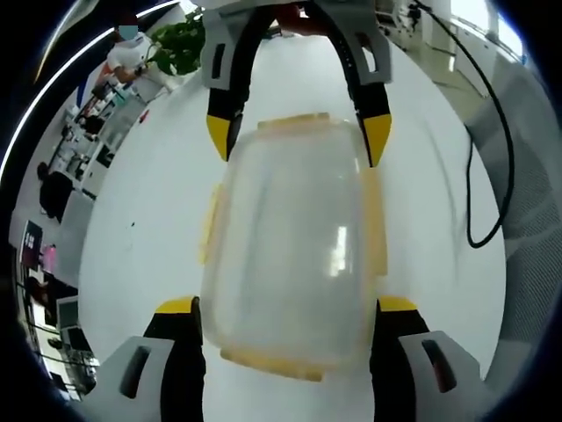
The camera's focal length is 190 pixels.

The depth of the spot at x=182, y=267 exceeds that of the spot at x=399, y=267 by 3in.
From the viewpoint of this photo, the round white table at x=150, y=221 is 10in away.
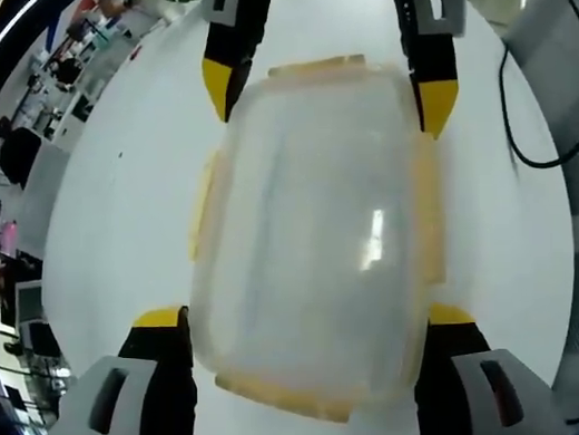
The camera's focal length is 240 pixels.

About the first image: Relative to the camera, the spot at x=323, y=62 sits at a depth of 12in.
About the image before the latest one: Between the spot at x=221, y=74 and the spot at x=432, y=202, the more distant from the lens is the spot at x=432, y=202.
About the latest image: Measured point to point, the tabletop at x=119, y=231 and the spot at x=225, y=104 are 10in apart.
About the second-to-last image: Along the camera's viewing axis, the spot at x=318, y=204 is 6in out.
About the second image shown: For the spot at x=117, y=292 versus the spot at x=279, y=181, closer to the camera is the spot at x=279, y=181.
